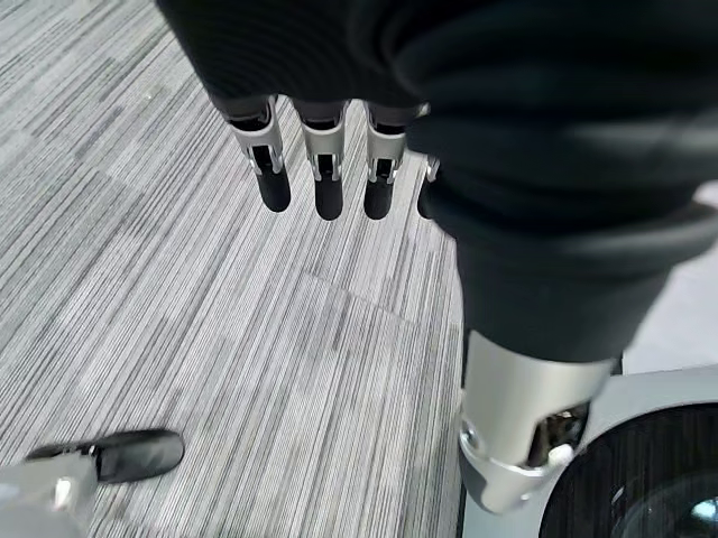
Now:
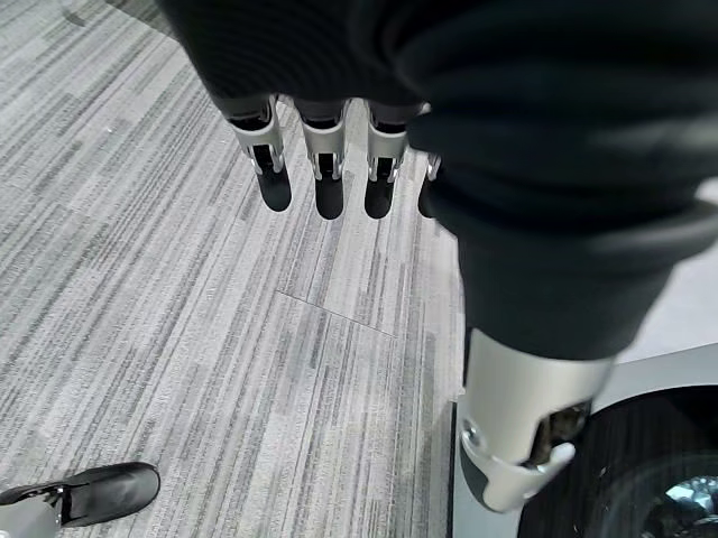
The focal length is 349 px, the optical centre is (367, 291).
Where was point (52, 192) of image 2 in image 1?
[92, 157]
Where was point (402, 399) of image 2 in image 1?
[421, 389]
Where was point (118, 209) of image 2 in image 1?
[155, 178]
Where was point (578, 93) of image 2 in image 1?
on the gripper
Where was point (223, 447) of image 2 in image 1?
[245, 421]
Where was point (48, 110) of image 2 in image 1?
[91, 73]
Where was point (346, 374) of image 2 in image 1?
[366, 360]
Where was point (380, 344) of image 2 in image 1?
[403, 332]
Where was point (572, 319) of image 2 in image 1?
on the gripper
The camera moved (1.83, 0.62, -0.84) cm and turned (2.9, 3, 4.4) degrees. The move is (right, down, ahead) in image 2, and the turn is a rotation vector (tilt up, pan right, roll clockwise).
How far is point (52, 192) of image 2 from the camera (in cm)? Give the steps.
Match in image 1: (92, 157)
Lens distortion: small
With the camera's turn undone = (92, 157) rotated by (-2.9, -3, -4.4) degrees = (57, 194)
Parallax in x = 57 − 52 = 5 px, too small to triangulate
Depth by eye ≈ 58.4 cm
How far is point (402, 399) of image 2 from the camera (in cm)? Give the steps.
Match in image 1: (421, 389)
Lens distortion: small
With the camera's turn undone = (421, 389) rotated by (-2.9, -3, -4.4) degrees = (411, 404)
Parallax in x = 411 − 402 = 9 px, too small to triangulate
Depth by eye ≈ 72.6 cm
